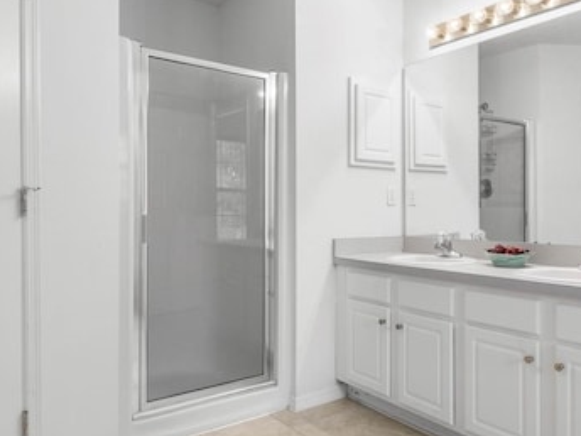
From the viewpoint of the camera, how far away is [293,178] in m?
2.60

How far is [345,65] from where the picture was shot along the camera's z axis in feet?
9.04

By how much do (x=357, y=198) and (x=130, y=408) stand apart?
1.56 meters

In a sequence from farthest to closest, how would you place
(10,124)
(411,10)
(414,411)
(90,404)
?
(411,10), (414,411), (90,404), (10,124)

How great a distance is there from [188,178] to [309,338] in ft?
3.50

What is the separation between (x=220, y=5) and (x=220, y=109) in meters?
1.25

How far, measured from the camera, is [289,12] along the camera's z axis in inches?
103

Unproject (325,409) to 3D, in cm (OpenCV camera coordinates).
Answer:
(19, 102, 261)

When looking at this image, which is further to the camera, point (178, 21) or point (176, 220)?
point (178, 21)

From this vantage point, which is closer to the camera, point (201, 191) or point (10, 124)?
point (10, 124)

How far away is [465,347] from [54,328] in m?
1.58

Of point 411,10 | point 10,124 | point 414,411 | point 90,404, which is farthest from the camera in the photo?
point 411,10

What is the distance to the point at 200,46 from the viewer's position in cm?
333

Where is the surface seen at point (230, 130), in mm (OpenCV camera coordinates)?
(-302, -447, 2531)

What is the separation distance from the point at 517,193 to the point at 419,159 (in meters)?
0.65

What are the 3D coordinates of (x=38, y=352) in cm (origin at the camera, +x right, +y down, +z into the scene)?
(-85, 45, 170)

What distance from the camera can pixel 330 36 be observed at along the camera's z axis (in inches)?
106

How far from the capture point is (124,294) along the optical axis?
2.15 meters

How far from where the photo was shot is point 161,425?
2.22 metres

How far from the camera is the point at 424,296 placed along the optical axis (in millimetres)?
2195

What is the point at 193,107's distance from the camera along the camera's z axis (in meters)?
2.40

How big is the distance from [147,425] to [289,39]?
2.01 meters

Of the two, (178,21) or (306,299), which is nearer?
(306,299)
